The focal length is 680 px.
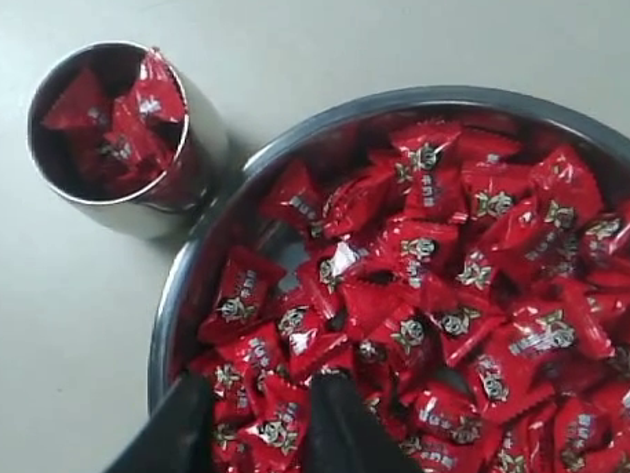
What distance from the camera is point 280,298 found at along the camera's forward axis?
308 mm

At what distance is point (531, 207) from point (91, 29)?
0.234 m

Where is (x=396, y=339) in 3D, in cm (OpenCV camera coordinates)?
(3.2, 4.2, 27.6)

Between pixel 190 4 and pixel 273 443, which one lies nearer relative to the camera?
pixel 273 443

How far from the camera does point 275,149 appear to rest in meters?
0.287

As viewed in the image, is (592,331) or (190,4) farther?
(190,4)

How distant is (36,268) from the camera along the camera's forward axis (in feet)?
1.085

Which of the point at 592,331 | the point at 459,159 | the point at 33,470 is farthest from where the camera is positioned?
the point at 33,470

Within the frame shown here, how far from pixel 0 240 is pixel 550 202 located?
259 mm

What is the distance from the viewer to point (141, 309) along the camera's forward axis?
12.64 inches

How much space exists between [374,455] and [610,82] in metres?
0.272

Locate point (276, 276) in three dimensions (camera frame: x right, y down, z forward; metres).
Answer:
(-0.018, 0.018, 0.307)

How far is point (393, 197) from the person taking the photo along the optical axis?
0.298 metres

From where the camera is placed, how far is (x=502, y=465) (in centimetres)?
27.7

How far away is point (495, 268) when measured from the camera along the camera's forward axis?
0.280 metres

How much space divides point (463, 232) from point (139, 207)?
13.5 cm

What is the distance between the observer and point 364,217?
291mm

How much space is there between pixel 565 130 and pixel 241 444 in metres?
0.182

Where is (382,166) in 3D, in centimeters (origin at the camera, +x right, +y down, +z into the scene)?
(2.9, -3.1, 29.8)

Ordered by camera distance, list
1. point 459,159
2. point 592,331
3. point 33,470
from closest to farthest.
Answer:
point 592,331
point 459,159
point 33,470

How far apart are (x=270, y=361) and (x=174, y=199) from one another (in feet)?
0.266

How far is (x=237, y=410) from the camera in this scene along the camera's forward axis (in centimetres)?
28.6

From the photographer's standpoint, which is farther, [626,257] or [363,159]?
[363,159]
